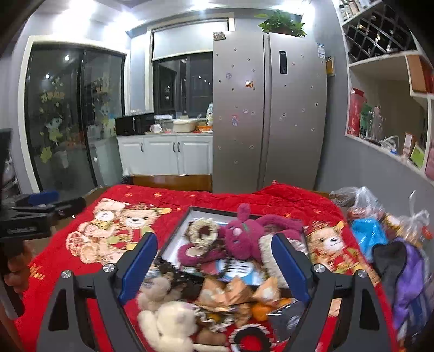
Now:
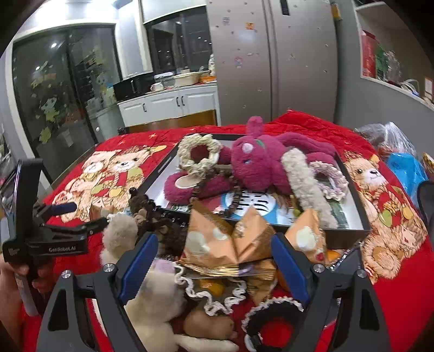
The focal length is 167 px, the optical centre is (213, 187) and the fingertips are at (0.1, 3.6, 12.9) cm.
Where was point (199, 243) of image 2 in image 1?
[208, 295]
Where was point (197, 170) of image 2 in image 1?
[202, 246]
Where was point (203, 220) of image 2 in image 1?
[211, 283]
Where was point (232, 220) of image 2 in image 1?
[225, 281]
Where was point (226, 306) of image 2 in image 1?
[222, 327]
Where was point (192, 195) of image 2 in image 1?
[198, 262]
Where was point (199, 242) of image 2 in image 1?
[209, 294]
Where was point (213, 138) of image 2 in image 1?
[213, 220]
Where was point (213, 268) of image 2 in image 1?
[215, 307]
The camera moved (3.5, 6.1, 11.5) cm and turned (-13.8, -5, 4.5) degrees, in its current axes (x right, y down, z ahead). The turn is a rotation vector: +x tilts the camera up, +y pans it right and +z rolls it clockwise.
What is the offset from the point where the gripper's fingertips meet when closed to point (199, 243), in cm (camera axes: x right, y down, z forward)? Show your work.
Match in image 1: (208, 295)
Lens distortion: too large to triangulate
Depth by eye: about 12.3 cm
Right of the camera: about -1.1 cm
Down from the camera: about 4.4 cm
Offset = (right, down, depth) - fingertips = (-1.1, 4.4, 12.3) - (0.1, 3.6, 12.9) = (-1.2, 0.8, -0.6) cm
Would the fingertips close on that exact spot? yes
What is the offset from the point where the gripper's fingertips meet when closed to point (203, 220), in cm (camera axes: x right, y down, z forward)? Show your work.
Match in image 1: (211, 283)
Lens distortion: too large to triangulate
Depth by eye: about 13.1 cm
Right of the camera = (x - centre x) * depth / focal length = (203 - 213) * 13.1 / 167 = -0.8 cm
Down from the camera = (y - centre y) * depth / focal length = (220 - 187) * 13.1 / 167 = 2.6 cm
Offset = (right, down, depth) - fingertips = (-0.8, 2.6, 13.1) - (0.1, 3.6, 12.9) = (-0.9, -1.0, 0.2) cm
Would the fingertips close on that exact spot? yes
